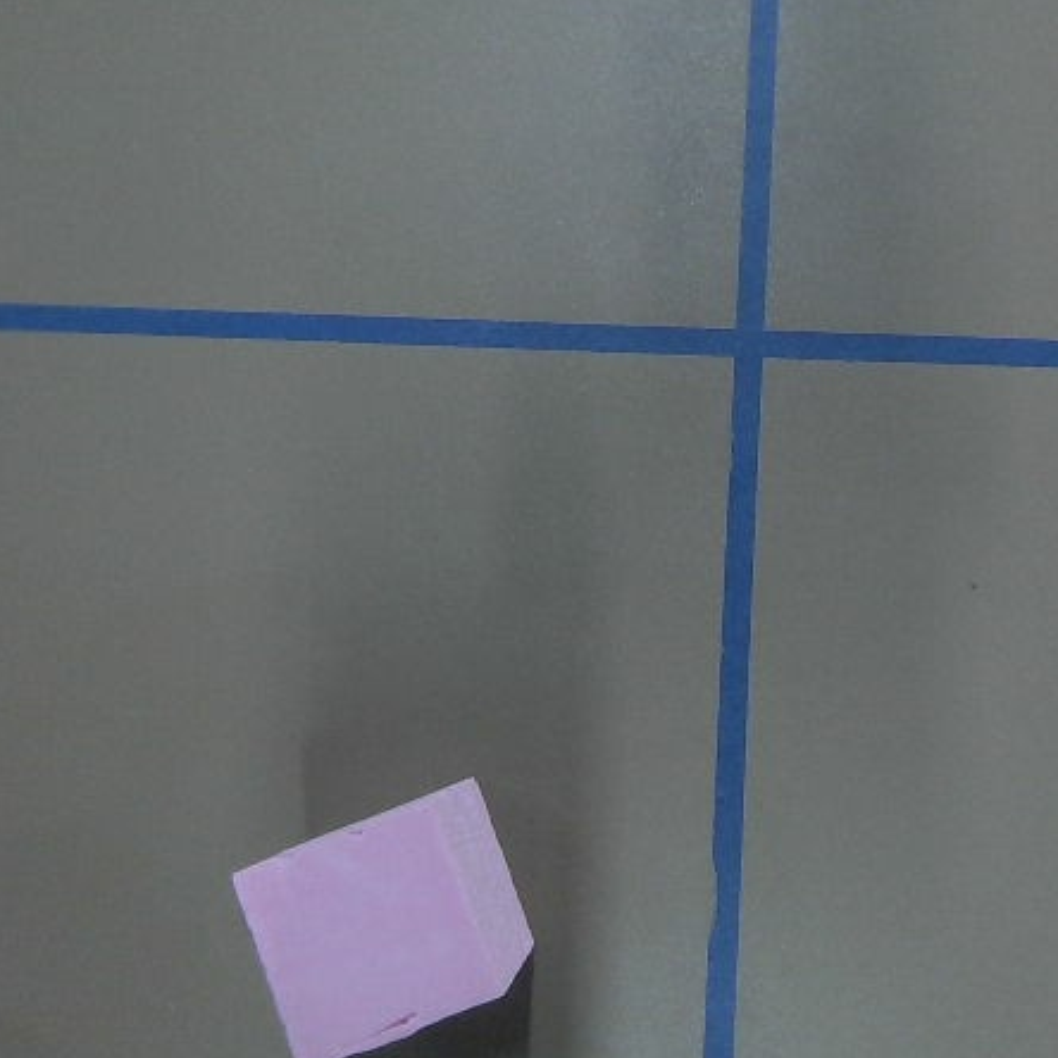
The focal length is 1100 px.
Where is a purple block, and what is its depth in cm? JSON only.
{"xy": [389, 928], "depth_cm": 31.3}
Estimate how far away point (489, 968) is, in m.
0.31
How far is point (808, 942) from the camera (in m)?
0.37
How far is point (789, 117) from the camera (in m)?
0.40
